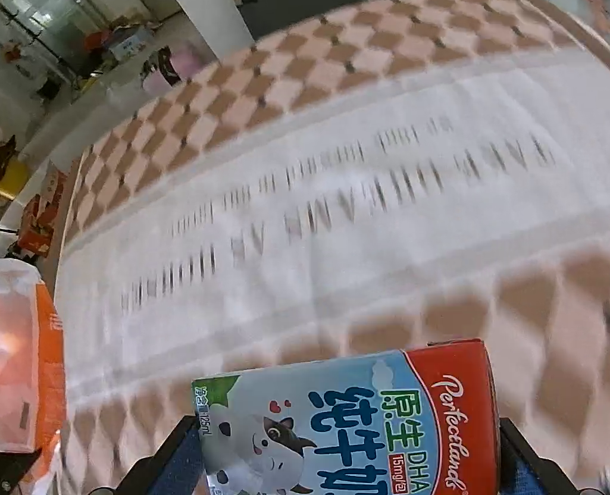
Question: Along the optical axis, what's the offset from the surface at (380, 367) to the surface at (386, 341)? (in centimetres)
Answer: roughly 16.6 centimetres

Question: Find the distance between the surface at (468, 185) and the milk carton @ (349, 439). (in centimetres)
Answer: roughly 26.0 centimetres

Question: The surface at (580, 124) is how far from the camera? (in centimetres)
Answer: roughly 27.5 centimetres

